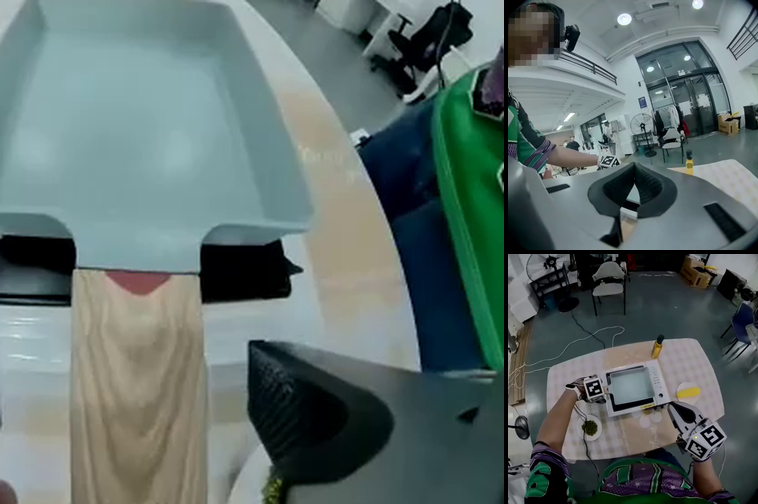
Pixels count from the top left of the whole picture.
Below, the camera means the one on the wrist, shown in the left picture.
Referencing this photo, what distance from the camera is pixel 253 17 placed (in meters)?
0.530

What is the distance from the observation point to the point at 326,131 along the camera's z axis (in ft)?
1.380

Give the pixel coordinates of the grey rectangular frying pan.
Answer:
(113, 115)

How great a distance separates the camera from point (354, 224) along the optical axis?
0.362 meters

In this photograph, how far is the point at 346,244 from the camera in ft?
1.126

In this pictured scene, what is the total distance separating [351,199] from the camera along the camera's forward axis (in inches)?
14.94

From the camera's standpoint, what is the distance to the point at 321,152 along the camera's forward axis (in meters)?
0.394
